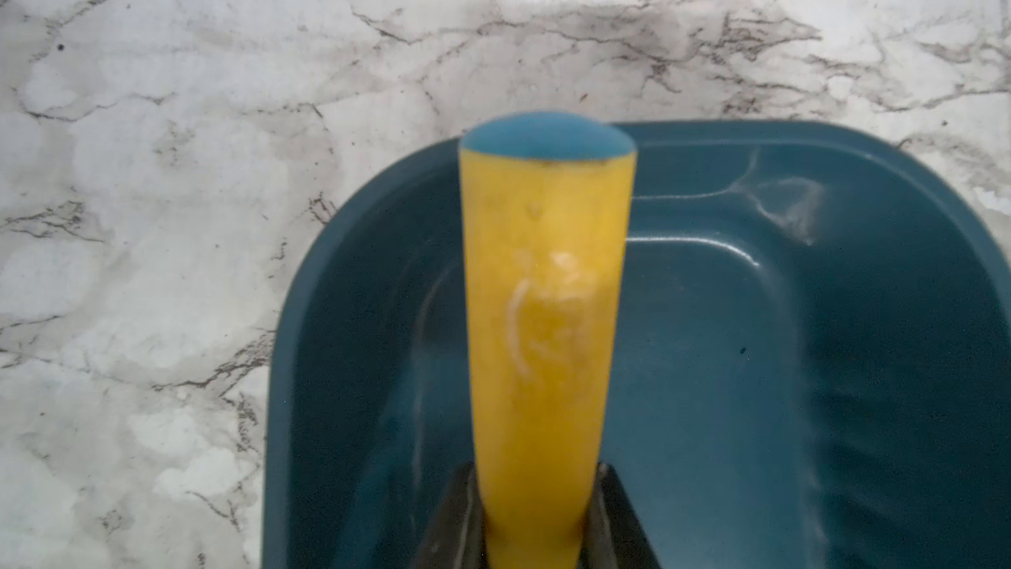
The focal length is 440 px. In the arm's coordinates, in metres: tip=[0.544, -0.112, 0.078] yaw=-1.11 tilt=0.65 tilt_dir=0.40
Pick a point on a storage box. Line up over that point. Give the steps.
Storage box: at (911, 379)
Going straight down, the gripper lands at: (528, 485)
Gap right in the image ≈ 0.104 m
Gap up in the image ≈ 0.018 m
Image right, in the arm's axes = (cos(yaw), sin(yaw)) = (cos(-1.11), sin(-1.11)) = (0.445, -0.896)
Image up, in the arm's axes = (-sin(yaw), cos(yaw)) = (0.896, 0.445)
Move = gap right · image right + gap up · image up = 0.104 · (0.445, -0.896) + 0.018 · (0.896, 0.445) = (0.062, -0.085) m
Target = tip + move = (0.544, -0.112) + (0.062, -0.085) = (0.606, -0.197) m
Length of the move = √(0.062² + (-0.085)²) = 0.105 m
Lined up already (within 0.02 m)? 0.105 ≥ 0.02, so no
